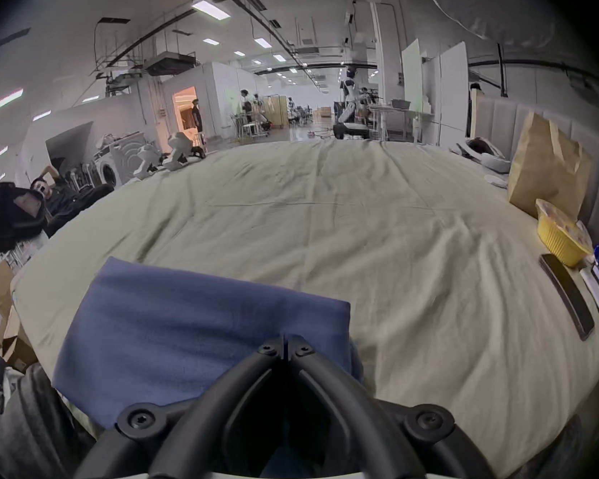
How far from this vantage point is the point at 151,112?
4.92 meters

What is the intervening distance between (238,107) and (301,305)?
7.86 m

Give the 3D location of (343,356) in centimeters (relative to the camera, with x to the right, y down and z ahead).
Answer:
(2.9, 7.3, 11.5)

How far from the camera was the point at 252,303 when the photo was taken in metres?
0.13

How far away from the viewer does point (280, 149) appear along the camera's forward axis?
0.76m

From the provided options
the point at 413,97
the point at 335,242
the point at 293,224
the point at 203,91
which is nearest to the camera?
the point at 335,242

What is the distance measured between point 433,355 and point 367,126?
14.262 ft

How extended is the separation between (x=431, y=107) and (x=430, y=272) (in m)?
4.07

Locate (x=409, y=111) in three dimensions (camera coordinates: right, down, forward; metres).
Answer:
(1.992, -2.307, 2.894)

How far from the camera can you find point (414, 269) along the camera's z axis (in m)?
0.19

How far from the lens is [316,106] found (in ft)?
18.83

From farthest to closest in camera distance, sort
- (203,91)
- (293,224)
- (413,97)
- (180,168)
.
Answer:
(203,91) → (413,97) → (180,168) → (293,224)

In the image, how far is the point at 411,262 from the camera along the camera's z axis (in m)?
0.20

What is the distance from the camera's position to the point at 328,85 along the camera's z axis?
532.8 centimetres

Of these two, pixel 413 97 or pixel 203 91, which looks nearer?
pixel 413 97

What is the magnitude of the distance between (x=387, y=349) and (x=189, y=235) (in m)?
0.29

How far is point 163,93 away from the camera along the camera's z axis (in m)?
5.09

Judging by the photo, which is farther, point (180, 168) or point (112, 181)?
point (112, 181)

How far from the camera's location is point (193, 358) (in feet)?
0.36

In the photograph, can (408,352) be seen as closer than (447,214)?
Yes

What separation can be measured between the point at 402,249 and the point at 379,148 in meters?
0.63

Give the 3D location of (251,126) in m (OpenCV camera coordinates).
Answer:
(-1.276, -3.184, 5.087)

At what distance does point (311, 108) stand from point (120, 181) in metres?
5.92
